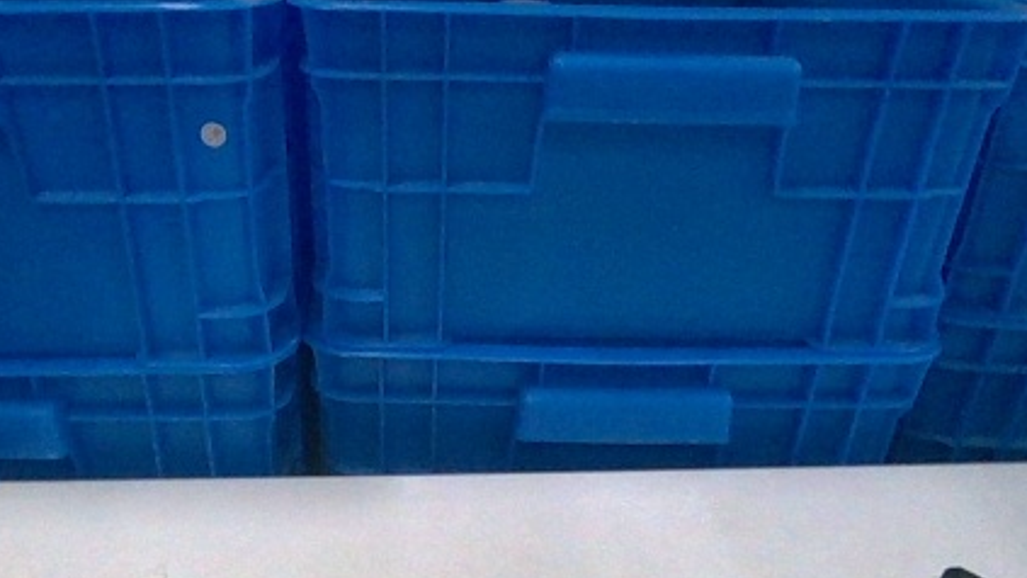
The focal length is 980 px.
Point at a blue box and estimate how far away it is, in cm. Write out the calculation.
Position in the image: (460, 409)
Opposite edges: (321, 407), (903, 412)
Size in pixels = sqrt((903 - 321)^2 + (412 - 407)^2) = 582 px
True size: about 30.1 cm
Depth = focal length * true size / size in pixels = 980 * 30.1 / 582 = 50.7 cm
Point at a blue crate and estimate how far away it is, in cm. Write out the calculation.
Position in the image: (712, 149)
Opposite edges: (315, 132), (983, 138)
Size in pixels = sqrt((983 - 315)^2 + (138 - 132)^2) = 668 px
True size: about 29.9 cm
Depth = focal length * true size / size in pixels = 980 * 29.9 / 668 = 43.9 cm
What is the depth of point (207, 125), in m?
0.399
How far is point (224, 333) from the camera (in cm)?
45.0
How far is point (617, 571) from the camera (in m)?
0.422
